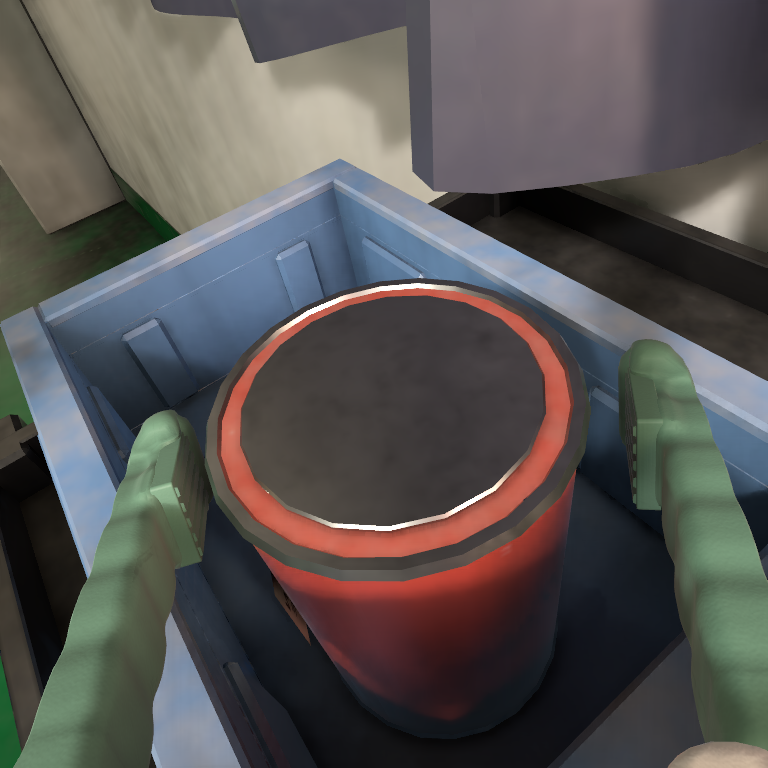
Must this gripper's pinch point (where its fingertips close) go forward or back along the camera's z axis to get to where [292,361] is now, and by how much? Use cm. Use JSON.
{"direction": "back", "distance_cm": 2.5}

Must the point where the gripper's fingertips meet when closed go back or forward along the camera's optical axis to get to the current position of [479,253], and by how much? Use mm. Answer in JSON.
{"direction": "forward", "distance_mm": 74}

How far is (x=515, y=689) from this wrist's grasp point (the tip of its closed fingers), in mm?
94

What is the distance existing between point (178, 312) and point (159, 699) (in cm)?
21.0

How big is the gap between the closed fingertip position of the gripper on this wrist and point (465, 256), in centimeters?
10.6

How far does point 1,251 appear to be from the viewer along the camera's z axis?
2536 mm

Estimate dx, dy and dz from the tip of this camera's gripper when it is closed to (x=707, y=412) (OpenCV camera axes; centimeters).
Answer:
(9.7, -0.3, 0.8)

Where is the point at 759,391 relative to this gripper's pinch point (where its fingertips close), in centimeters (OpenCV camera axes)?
(11.0, -0.9, 0.1)

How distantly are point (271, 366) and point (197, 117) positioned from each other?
1213 mm

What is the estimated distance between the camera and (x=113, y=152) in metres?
2.285

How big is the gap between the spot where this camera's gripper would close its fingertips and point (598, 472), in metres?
0.116

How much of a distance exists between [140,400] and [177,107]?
1156mm

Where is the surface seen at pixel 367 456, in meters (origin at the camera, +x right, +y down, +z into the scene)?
(-0.004, 0.016, 0.126)

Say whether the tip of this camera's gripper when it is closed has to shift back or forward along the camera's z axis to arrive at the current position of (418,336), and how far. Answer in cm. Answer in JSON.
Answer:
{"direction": "back", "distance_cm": 2.6}

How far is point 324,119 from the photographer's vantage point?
75.2 centimetres

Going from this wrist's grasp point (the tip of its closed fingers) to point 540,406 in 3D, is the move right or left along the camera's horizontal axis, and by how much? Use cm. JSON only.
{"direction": "right", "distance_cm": 2.9}

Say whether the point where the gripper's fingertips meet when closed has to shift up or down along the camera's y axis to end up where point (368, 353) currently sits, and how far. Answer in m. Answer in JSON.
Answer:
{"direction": "up", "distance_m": 0.020}

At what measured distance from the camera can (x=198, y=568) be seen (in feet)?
0.844

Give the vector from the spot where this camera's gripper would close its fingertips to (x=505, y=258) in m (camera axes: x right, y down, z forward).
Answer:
(0.046, -0.065, 0.068)

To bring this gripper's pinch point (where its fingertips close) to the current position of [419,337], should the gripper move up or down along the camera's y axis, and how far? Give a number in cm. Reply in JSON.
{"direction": "up", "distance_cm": 2.4}
